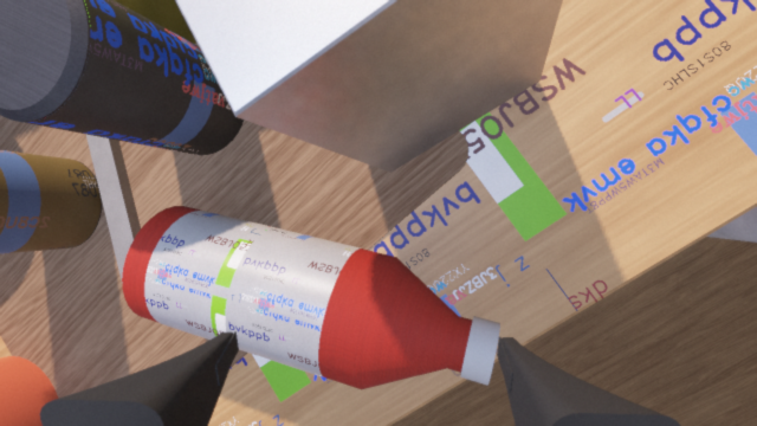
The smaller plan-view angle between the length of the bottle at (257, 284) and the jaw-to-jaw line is 11 degrees.
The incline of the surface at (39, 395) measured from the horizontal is 90 degrees.
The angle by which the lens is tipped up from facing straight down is 16 degrees.
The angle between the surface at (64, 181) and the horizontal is 90 degrees.
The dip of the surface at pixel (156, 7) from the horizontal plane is 90 degrees.
